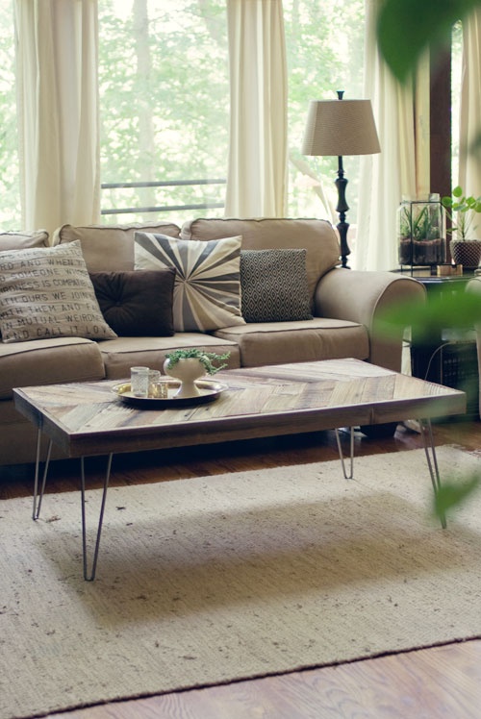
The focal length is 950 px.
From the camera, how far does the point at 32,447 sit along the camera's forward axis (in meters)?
3.34

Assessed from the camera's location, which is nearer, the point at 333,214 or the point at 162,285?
the point at 162,285

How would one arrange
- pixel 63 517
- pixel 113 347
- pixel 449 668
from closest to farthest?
1. pixel 449 668
2. pixel 63 517
3. pixel 113 347

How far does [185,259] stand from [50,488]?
1.22m

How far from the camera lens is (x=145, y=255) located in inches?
159

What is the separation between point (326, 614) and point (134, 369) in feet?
3.12

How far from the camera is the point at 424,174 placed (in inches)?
212

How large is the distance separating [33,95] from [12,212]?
0.57 m

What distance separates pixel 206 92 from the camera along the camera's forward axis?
4988mm

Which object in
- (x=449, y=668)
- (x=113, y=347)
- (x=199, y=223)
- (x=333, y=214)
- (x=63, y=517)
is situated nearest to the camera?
(x=449, y=668)

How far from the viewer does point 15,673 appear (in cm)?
199

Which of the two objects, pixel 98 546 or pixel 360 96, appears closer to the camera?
pixel 98 546

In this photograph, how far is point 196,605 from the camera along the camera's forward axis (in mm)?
2318

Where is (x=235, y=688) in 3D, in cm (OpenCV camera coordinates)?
(-1, 67, 194)

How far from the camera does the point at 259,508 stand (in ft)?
9.95

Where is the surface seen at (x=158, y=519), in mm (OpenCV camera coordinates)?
(-253, 493, 2934)

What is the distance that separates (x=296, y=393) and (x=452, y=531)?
622 millimetres

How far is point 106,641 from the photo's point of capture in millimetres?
2139

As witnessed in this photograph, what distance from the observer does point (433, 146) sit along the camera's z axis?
5031 millimetres

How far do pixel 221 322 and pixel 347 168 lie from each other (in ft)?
5.88

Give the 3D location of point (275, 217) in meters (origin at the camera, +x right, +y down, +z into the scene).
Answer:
(0.18, -0.71, 4.76)

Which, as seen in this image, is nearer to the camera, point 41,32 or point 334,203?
point 41,32

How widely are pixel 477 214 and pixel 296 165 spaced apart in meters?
1.03
